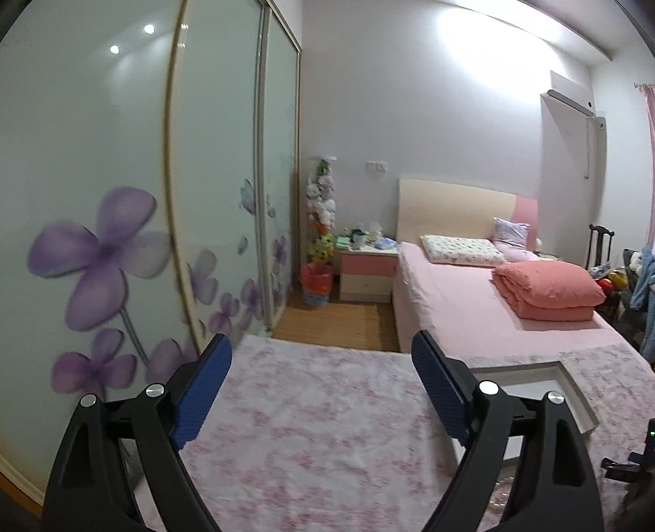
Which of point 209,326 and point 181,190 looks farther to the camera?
point 209,326

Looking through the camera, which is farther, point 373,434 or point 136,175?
point 136,175

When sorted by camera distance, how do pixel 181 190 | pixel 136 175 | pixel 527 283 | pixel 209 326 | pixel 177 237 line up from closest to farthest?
1. pixel 136 175
2. pixel 177 237
3. pixel 181 190
4. pixel 209 326
5. pixel 527 283

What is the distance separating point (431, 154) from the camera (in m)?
2.036

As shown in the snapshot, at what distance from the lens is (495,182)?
201.0 centimetres

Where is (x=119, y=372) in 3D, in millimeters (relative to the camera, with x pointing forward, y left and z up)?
(473, 530, -275)

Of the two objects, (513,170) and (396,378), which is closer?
(396,378)

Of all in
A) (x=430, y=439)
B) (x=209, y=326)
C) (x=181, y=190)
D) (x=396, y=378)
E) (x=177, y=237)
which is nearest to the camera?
(x=430, y=439)

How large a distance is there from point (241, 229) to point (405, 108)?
1753mm

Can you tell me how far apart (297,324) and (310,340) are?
22.4 centimetres

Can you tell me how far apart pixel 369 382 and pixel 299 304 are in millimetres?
1745

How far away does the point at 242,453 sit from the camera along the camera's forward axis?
0.951 feet

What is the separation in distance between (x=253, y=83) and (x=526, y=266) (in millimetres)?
1928

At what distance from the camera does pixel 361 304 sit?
2186mm

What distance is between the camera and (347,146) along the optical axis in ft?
6.945

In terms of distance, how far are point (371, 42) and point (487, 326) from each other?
2.454m

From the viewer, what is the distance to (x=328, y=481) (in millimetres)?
260

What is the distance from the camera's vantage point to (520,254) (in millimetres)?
1831

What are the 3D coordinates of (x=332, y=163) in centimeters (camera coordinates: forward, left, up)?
(218.0, -4.7, 89.2)

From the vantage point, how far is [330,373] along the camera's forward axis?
46.9cm

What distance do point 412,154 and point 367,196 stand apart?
0.562 metres

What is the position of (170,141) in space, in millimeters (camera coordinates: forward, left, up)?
(610, 461, 368)

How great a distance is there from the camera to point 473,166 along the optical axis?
2.004 m
